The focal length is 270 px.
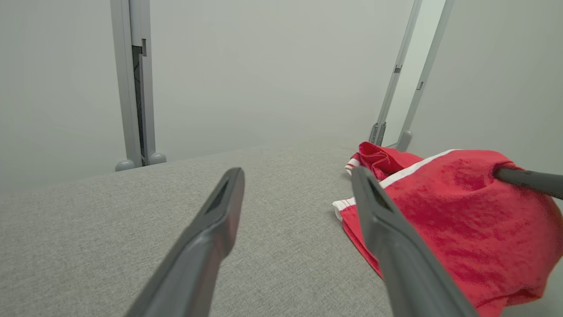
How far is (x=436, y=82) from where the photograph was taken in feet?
3.148

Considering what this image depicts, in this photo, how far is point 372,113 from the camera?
1.149 m

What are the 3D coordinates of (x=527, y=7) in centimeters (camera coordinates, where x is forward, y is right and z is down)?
(67.5, 70.8, -43.3)

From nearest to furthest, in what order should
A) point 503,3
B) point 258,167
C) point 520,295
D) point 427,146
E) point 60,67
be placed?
point 520,295 < point 258,167 < point 60,67 < point 503,3 < point 427,146

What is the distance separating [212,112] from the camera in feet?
2.352

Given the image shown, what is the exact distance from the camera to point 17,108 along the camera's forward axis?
0.467 m

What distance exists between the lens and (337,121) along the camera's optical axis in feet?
3.410

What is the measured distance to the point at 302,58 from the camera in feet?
2.625

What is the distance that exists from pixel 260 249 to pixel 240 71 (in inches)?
21.65

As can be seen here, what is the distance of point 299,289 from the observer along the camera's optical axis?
0.758ft

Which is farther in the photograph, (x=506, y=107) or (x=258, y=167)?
(x=506, y=107)

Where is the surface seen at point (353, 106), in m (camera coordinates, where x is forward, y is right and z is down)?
(1.048, 0.285, -0.205)

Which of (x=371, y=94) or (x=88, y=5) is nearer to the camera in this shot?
(x=88, y=5)

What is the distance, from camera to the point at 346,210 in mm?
310

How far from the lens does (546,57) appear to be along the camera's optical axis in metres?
0.663

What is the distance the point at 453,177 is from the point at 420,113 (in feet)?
2.920

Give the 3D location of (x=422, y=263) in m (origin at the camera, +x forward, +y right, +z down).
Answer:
(0.064, 0.034, 0.025)

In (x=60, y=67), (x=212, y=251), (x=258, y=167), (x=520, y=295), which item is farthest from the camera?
(x=60, y=67)

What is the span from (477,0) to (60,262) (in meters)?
1.153

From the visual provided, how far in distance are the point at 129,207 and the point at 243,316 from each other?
0.571 ft

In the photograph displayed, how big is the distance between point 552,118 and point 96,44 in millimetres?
1115

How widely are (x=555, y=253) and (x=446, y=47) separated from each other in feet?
3.002

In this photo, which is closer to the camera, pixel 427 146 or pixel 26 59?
pixel 26 59
